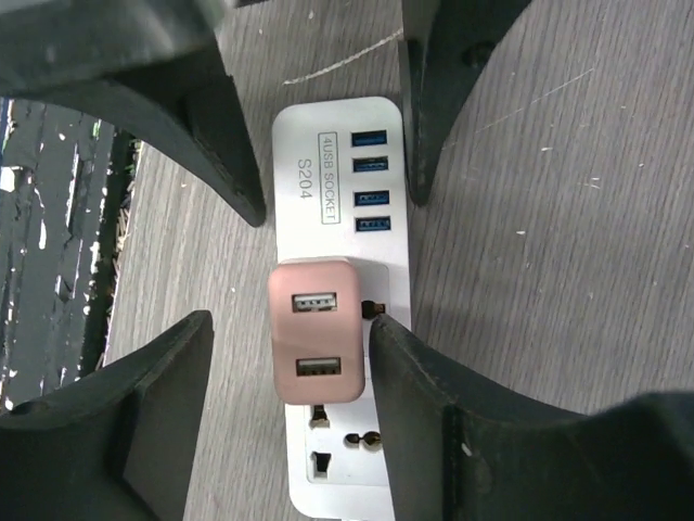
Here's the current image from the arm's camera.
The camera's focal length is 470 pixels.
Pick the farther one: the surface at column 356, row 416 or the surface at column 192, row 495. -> The surface at column 192, row 495, it's more distant.
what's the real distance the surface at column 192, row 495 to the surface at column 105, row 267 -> Estimated: 0.116 m.
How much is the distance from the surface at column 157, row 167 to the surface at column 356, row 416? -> About 0.140 m, straight-line.
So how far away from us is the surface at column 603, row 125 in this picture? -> The depth is 0.195 m.
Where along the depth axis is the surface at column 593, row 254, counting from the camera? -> 0.197 m.
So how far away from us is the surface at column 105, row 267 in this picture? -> Approximately 0.214 m.
